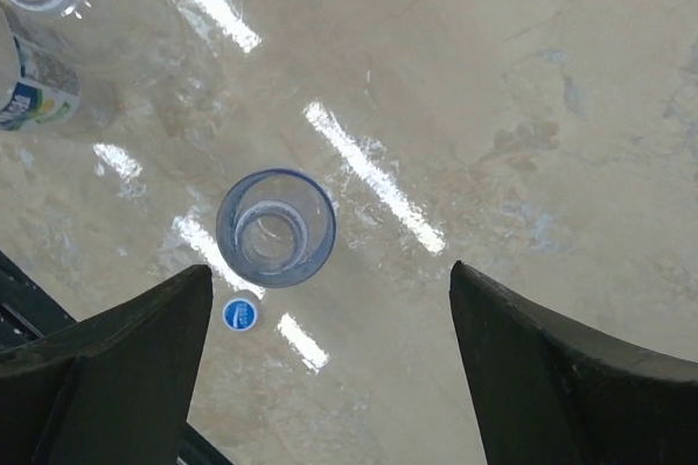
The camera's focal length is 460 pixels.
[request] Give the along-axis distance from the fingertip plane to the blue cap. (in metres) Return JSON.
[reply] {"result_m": 0.103}
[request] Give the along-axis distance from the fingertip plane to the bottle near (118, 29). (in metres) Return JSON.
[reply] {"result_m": 0.128}
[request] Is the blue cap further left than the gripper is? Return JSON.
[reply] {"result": true}
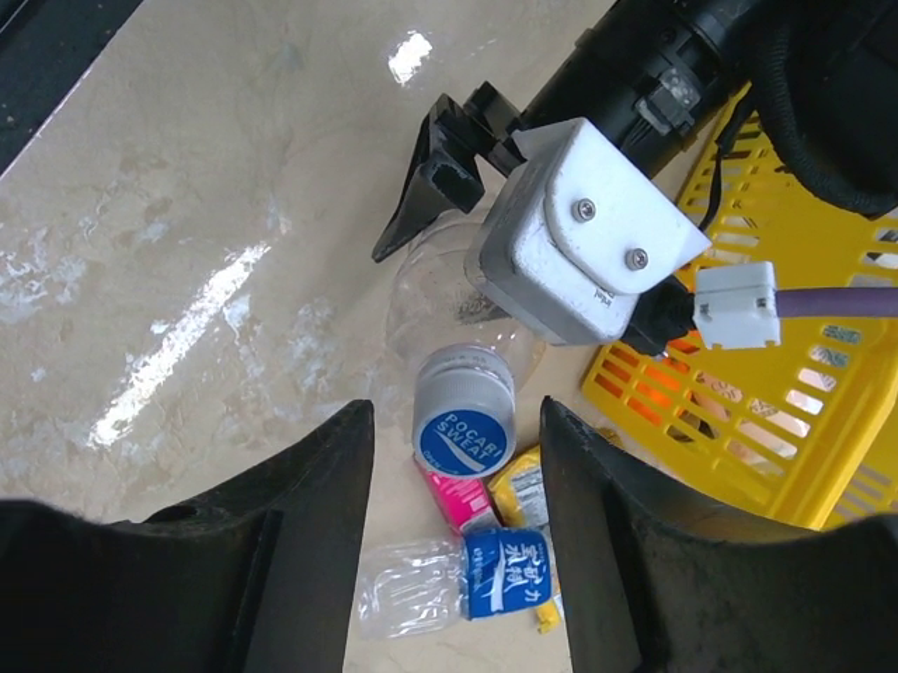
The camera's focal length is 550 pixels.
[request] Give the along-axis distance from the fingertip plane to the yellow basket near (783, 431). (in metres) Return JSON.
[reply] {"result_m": 0.090}
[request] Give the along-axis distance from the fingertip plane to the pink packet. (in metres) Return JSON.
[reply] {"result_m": 0.112}
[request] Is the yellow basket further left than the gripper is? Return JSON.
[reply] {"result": false}
